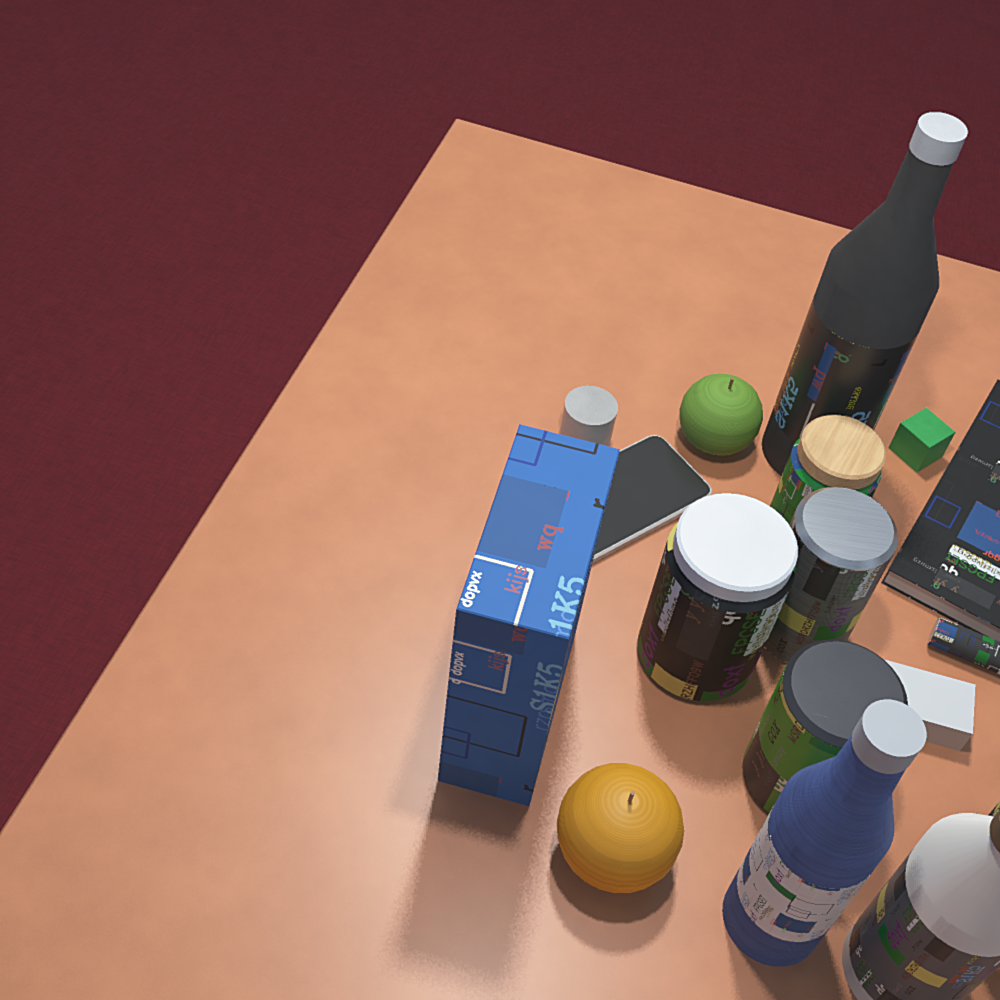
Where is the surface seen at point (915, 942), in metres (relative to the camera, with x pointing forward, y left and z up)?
(0.689, -0.217, -0.231)

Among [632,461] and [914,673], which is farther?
[632,461]

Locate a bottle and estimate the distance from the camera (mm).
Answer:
(869, 299), 865 mm

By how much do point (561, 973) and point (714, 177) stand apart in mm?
2020

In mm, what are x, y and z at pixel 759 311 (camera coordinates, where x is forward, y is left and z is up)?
(1131, -223, 162)

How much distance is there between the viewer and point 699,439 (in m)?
0.99

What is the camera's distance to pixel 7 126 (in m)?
2.44

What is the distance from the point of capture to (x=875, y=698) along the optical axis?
76.5cm

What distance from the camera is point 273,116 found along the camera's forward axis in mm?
2531

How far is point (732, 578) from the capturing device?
0.78m

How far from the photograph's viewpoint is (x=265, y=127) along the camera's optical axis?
98.70 inches

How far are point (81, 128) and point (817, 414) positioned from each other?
6.293 feet

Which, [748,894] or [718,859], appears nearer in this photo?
[748,894]

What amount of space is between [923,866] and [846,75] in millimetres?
2442

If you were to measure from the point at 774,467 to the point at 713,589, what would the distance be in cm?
25.6

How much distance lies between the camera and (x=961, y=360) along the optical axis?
43.88 inches

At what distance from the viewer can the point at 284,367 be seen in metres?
2.12
